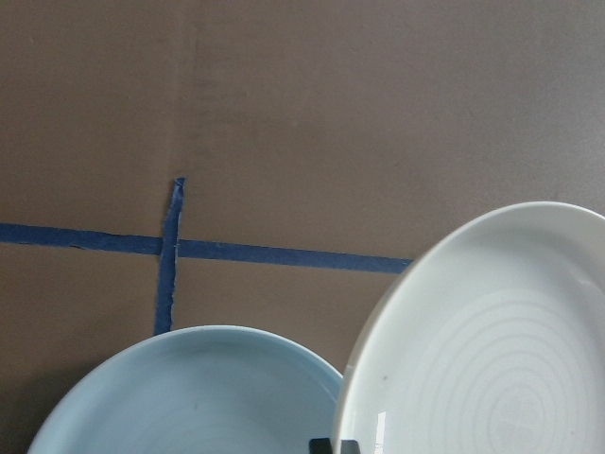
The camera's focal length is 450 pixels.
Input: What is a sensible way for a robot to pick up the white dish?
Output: Grip it gently by the rim and keep it level while lifting.
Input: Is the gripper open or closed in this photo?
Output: The gripper's state can't be clearly made out, because its fingers aren't plainly visible.
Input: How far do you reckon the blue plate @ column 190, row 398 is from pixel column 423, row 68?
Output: About 23.8 centimetres apart.
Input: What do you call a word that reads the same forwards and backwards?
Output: It is called a palindrome.
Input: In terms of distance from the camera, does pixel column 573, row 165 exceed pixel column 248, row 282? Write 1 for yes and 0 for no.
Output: 1
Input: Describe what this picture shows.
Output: A white dish and a pale blue dish are partly in view on a brown surface marked with strips of dark blue tape.
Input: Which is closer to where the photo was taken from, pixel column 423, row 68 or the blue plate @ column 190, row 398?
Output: The blue plate @ column 190, row 398 sits closer.
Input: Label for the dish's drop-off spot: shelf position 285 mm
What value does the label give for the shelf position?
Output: 285 mm
